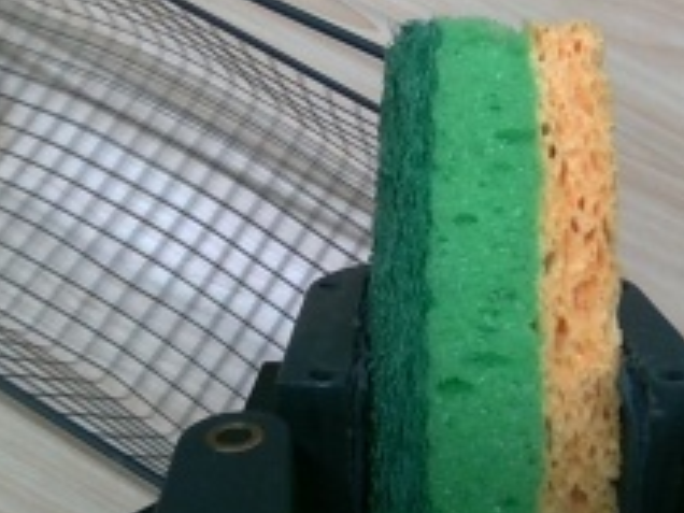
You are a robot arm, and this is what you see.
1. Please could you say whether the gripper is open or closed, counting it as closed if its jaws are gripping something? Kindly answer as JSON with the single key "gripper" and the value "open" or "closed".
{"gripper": "closed"}
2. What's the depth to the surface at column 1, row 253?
Around 32.3 cm
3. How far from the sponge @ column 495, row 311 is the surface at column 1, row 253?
Around 30.1 cm
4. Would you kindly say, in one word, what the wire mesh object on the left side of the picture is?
Basket
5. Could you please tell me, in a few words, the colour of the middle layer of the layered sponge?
Bright green
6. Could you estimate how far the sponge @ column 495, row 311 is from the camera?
Around 7.1 cm
